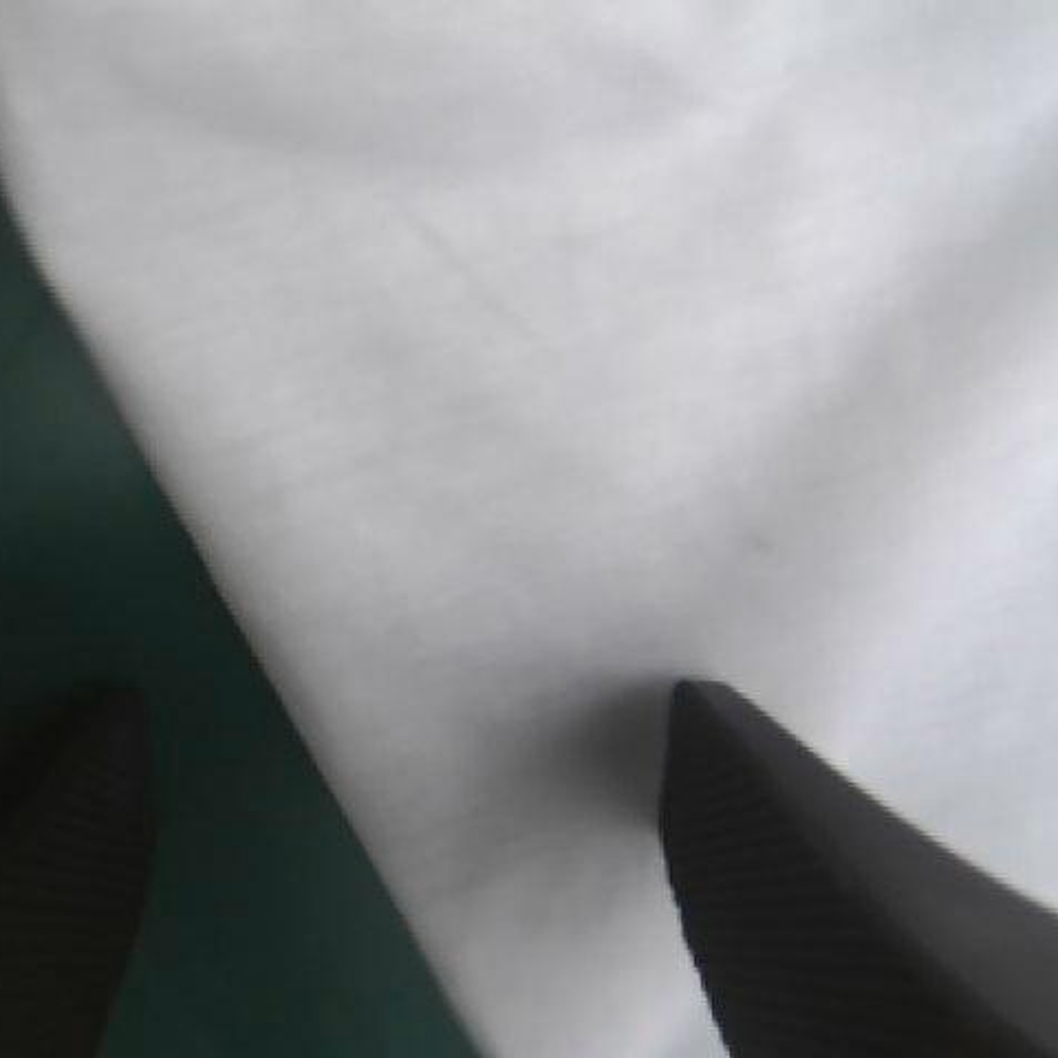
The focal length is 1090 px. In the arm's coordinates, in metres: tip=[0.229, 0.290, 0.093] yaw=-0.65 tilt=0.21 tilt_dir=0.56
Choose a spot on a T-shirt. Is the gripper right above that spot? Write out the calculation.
T-shirt: at (567, 331)
Going straight down, the gripper lands at: (398, 754)
Gap right in the image: about 0.017 m
Gap up in the image: about 0.048 m
Image right, in the arm's axes = (cos(yaw), sin(yaw)) = (cos(-0.65), sin(-0.65)) = (0.796, -0.605)
Image up, in the arm's axes = (-sin(yaw), cos(yaw)) = (0.605, 0.796)
Move = gap right * image right + gap up * image up = 0.017 * (0.796, -0.605) + 0.048 * (0.605, 0.796) = (0.043, 0.028) m
Target = tip + move = (0.229, 0.290) + (0.043, 0.028) = (0.272, 0.318) m
Distance to move = sqrt(0.043^2 + 0.028^2) = 0.051 m
Lined up (within 0.02 m)? 0.051 >= 0.02, so no
